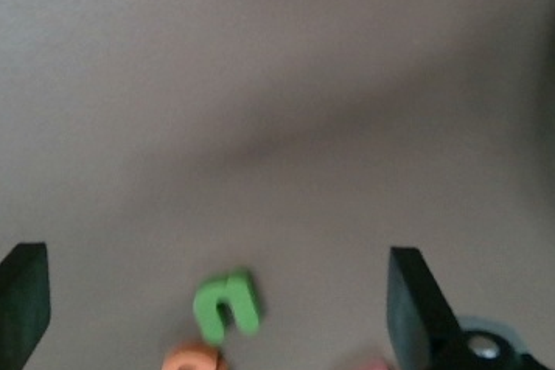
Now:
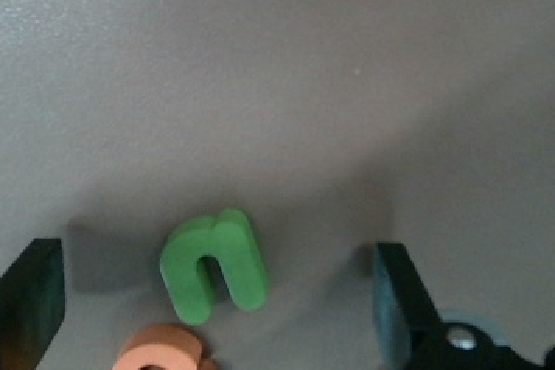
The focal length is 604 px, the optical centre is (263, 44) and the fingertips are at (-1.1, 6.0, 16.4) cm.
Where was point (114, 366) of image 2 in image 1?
[162, 368]
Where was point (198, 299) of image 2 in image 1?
[216, 327]
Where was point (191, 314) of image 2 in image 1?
[212, 337]
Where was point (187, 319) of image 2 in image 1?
[209, 340]
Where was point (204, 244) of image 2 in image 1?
[221, 293]
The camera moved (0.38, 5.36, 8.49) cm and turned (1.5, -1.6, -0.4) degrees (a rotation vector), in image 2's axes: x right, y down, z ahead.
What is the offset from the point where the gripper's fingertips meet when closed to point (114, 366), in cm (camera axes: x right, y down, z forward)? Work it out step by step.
Same point in image 1: (162, 368)
Lens distortion: small
Without the rotation = (162, 368) rotated by (-1.5, 1.6, 0.4) degrees = (176, 387)
Disparity in x = 176 - 114 = 62 px
Pixels from centre = 176 - 263 = -87 px
Depth = (focal length * move right - pixels from centre * move ahead) / disparity = (604 * 0.38 - (-87) * 8.49) / 62 = (229.52 - (-738.63)) / 62 = 968.15 / 62 = 15.6 cm
Right of the camera = (x - centre x) * depth / focal length = (114 - 263) * 15.6 / 604 = -3.8 cm
Down from the camera = (y - centre y) * depth / focal length = (366 - 44) * 15.6 / 604 = 8.3 cm
Offset = (right, down, depth) - fingertips = (-3.8, 8.3, 15.6) - (-1.1, 6.0, 16.4) = (-2.7, 2.3, -0.8) cm
Is that point where the fingertips would close? no
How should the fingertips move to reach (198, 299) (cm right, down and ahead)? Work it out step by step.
Same point in image 1: (216, 327)
Lens distortion: small
Without the rotation = (216, 327) rotated by (-1.5, 1.6, 0.4) degrees = (230, 346)
Disparity in y = 346 - 299 = 47 px
Pixels from centre = 346 - 44 = 302 px
Depth = (focal length * move down - pixels from centre * move ahead) / disparity = (604 * 5.36 - 302 * 8.49) / 47 = (3237.44 - 2563.98) / 47 = 673.46 / 47 = 14.3 cm
Right of the camera = (x - centre x) * depth / focal length = (198 - 263) * 14.3 / 604 = -1.5 cm
Down from the camera = (y - centre y) * depth / focal length = (299 - 44) * 14.3 / 604 = 6.0 cm
Offset = (right, down, depth) - fingertips = (-1.5, 6.0, 14.3) - (-1.1, 6.0, 16.4) = (-0.4, 0.0, -2.1) cm
Is that point where the fingertips would close? yes
